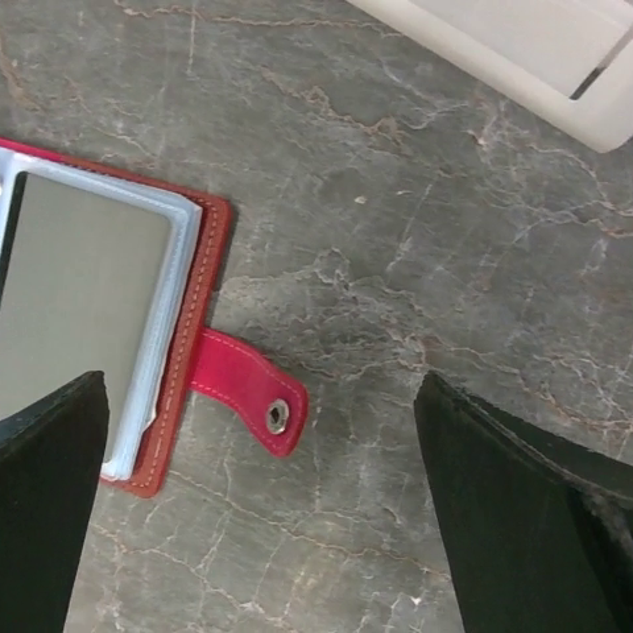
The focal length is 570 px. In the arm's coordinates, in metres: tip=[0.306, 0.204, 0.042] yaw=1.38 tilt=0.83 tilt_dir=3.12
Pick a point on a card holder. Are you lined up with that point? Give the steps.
Card holder: pixel (210, 363)
Going straight down, the gripper lands at: (281, 363)
Gap right in the picture ~ -0.023 m
Gap up in the picture ~ 0.000 m
Picture right, in the arm's axes = (cos(yaw), sin(yaw)) = (cos(1.38), sin(1.38)) = (0.190, 0.982)
Picture up, in the arm's axes = (-sin(yaw), cos(yaw)) = (-0.982, 0.190)
Move = gap right * picture right + gap up * picture up = -0.023 * (0.190, 0.982) + 0.000 * (-0.982, 0.190) = (-0.004, -0.023) m
Target = tip + move = (0.306, 0.204) + (-0.004, -0.023) = (0.302, 0.181) m
Length of the move = sqrt((-0.004)**2 + (-0.023)**2) = 0.023 m
Lined up (within 0.02 m)? 0.023 >= 0.02, so no
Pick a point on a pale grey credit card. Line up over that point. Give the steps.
Pale grey credit card: pixel (86, 243)
Going straight down, the gripper lands at: (281, 363)
Gap right in the picture ~ -0.066 m
Gap up in the picture ~ 0.039 m
Picture right, in the arm's axes = (cos(yaw), sin(yaw)) = (cos(1.38), sin(1.38)) = (0.190, 0.982)
Picture up, in the arm's axes = (-sin(yaw), cos(yaw)) = (-0.982, 0.190)
Move = gap right * picture right + gap up * picture up = -0.066 * (0.190, 0.982) + 0.039 * (-0.982, 0.190) = (-0.051, -0.057) m
Target = tip + move = (0.306, 0.204) + (-0.051, -0.057) = (0.255, 0.147) m
Length of the move = sqrt((-0.051)**2 + (-0.057)**2) = 0.076 m
Lined up already (within 0.02 m)? 0.076 >= 0.02, so no
